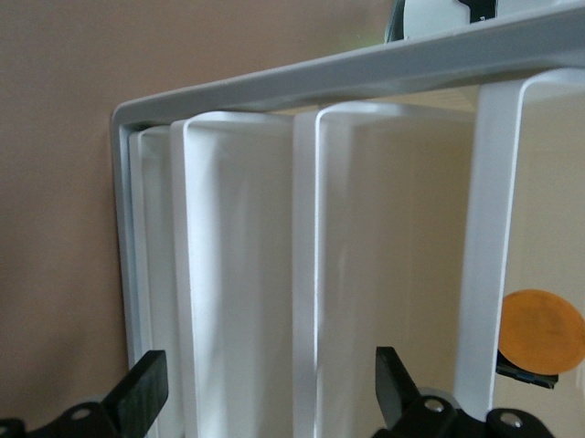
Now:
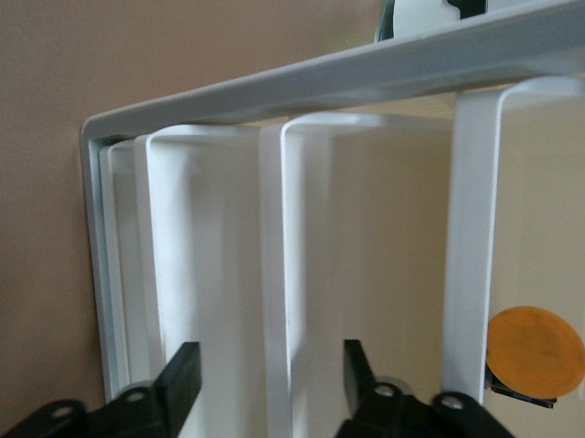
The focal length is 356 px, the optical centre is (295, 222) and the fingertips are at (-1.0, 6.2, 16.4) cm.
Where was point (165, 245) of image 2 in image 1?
[197, 231]
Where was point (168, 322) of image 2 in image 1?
[198, 307]
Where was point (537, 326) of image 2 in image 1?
[542, 307]
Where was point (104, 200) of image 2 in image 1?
[133, 186]
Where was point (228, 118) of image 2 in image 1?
[260, 105]
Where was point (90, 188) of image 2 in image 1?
[119, 174]
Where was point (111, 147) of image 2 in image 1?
[141, 133]
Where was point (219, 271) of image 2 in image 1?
[244, 253]
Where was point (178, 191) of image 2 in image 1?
[208, 176]
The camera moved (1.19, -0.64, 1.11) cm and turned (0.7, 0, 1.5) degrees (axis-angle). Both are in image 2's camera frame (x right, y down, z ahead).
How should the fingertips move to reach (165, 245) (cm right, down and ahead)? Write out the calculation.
Match in image 1: (197, 231)
Lens distortion: small
Corrected for the turn = (197, 231) rotated by (-0.7, 0, -1.5) degrees = (197, 238)
Shift in x = 197 - 165 = 32 px
Pixels from centre = 197 - 295 = -98 px
Depth = (focal length · move right - pixels from centre · move ahead) / shift = (356 · 1.19 - (-98) · 1.11) / 32 = (423.64 - (-108.78)) / 32 = 532.42 / 32 = 16.6 cm
Right of the camera = (x - centre x) · depth / focal length = (165 - 295) · 16.6 / 356 = -6.1 cm
Down from the camera = (y - centre y) · depth / focal length = (245 - 222) · 16.6 / 356 = 1.1 cm
Offset = (right, down, depth) - fingertips = (-6.1, 1.1, 16.6) - (-1.0, 6.2, 16.4) = (-5.1, -5.1, 0.2) cm
If I closed now, would that point be between the fingertips? no
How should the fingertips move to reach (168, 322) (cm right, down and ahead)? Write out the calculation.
Match in image 1: (198, 307)
Lens distortion: small
Corrected for the turn = (198, 307) rotated by (-0.7, 0, -1.5) degrees = (200, 314)
Shift in x = 200 - 168 = 32 px
Pixels from centre = 200 - 295 = -95 px
Depth = (focal length · move right - pixels from centre · move ahead) / shift = (356 · 1.19 - (-95) · 1.11) / 32 = (423.64 - (-105.45)) / 32 = 529.09 / 32 = 16.5 cm
Right of the camera = (x - centre x) · depth / focal length = (168 - 295) · 16.5 / 356 = -5.9 cm
Down from the camera = (y - centre y) · depth / focal length = (322 - 222) · 16.5 / 356 = 4.6 cm
Offset = (right, down, depth) - fingertips = (-5.9, 4.6, 16.5) - (-1.0, 6.2, 16.4) = (-4.9, -1.6, 0.1) cm
If I closed now, would that point be between the fingertips? maybe
